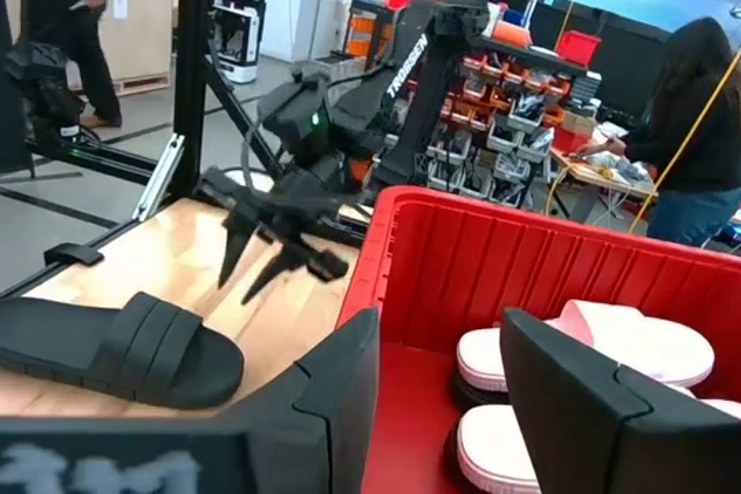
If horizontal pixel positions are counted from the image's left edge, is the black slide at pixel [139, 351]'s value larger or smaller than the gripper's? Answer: Smaller
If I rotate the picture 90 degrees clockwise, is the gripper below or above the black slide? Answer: Below
